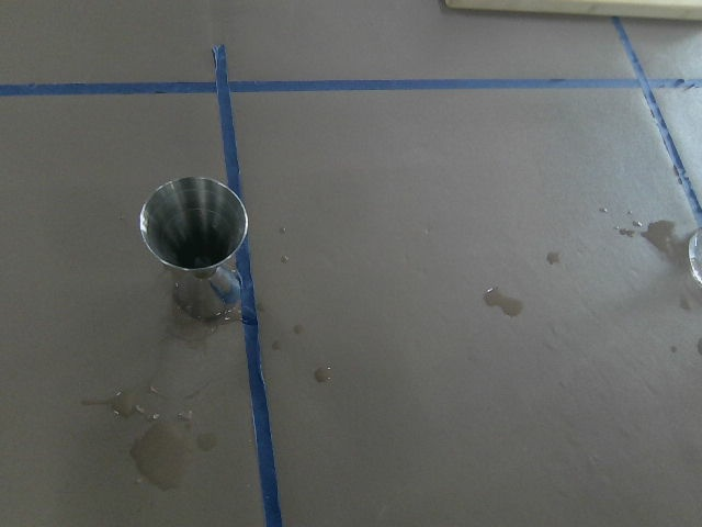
The distance from the camera to the spot at pixel x=574, y=370 is 38 centimeters.
In camera coordinates, the spot at pixel x=352, y=205 has a depth of 39 centimeters.
Measured from the camera, the spot at pixel x=32, y=397 is 30 centimeters away.
The z-distance from the camera to the spot at pixel x=618, y=507 is 35 centimeters.
Between the spot at pixel x=574, y=370 and the spot at pixel x=362, y=429, the distance is 17 centimeters.
The camera sees the spot at pixel x=354, y=459 at a depth of 33 centimeters.
distance from the spot at pixel x=352, y=205 to the spot at pixel x=354, y=459 is roughly 18 centimeters
In camera coordinates, the spot at pixel x=122, y=101 has a depth of 38 centimeters.
